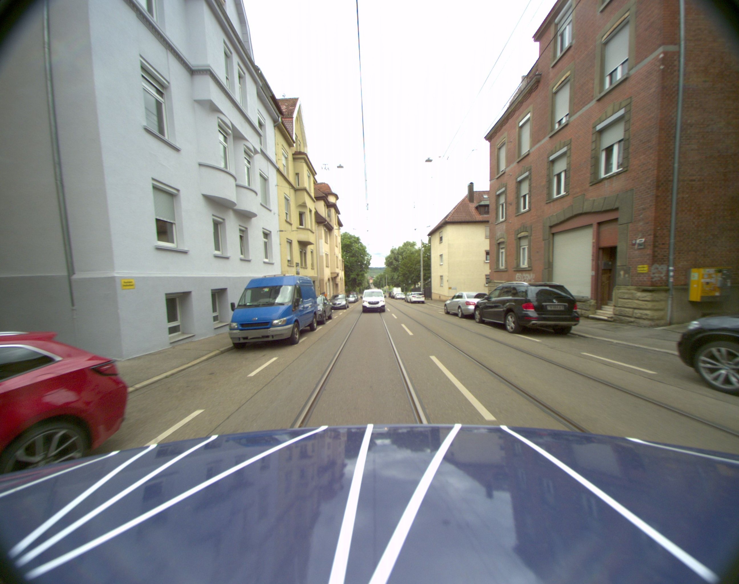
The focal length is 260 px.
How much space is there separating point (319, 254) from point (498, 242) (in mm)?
21728

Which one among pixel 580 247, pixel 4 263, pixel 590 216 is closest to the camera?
pixel 4 263

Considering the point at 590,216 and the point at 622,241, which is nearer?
the point at 622,241

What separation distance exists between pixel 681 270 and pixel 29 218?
1778 cm

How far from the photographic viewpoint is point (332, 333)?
11.0 m

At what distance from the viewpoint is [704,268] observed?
321 inches

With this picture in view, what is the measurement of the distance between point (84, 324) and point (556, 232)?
17.3 m

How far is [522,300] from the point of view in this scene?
8.42m

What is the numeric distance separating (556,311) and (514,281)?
9104mm

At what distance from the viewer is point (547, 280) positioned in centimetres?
1314

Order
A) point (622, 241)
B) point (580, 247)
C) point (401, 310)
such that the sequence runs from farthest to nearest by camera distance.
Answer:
point (401, 310) → point (580, 247) → point (622, 241)

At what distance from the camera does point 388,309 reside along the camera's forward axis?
23582 millimetres

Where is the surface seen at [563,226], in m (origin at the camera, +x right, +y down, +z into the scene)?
(8.96, -3.16, 12.08)

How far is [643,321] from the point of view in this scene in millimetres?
8484

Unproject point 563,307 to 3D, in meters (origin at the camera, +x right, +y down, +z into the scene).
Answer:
(5.88, 0.38, 7.92)

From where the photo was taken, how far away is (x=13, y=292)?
6.01m

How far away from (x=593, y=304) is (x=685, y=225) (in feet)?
11.9

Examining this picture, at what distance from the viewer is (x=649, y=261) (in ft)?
27.2

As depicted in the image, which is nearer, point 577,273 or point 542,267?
point 577,273

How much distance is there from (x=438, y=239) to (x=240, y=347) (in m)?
30.8

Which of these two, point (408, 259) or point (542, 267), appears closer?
point (542, 267)

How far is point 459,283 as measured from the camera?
30308 mm

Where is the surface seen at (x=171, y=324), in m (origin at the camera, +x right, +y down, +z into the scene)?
(-6.58, 0.99, 8.56)
